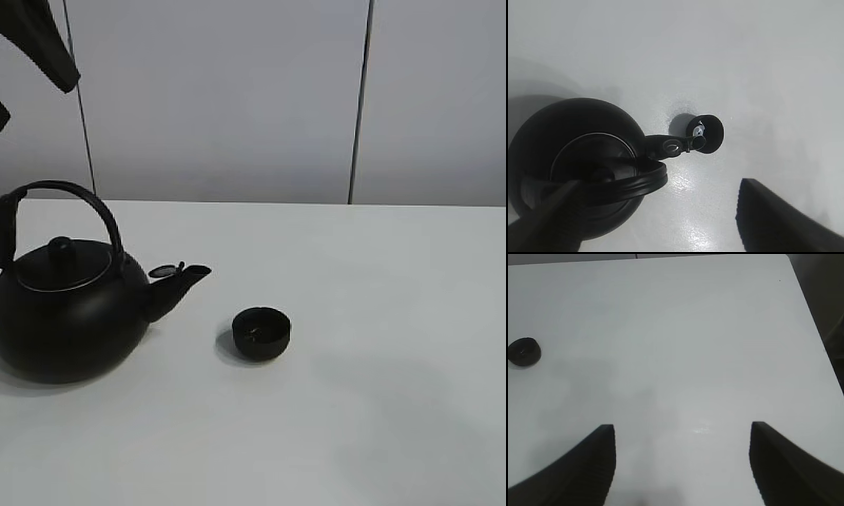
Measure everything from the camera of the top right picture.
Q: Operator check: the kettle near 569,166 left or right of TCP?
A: left
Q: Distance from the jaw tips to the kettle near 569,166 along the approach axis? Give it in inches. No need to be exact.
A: 4
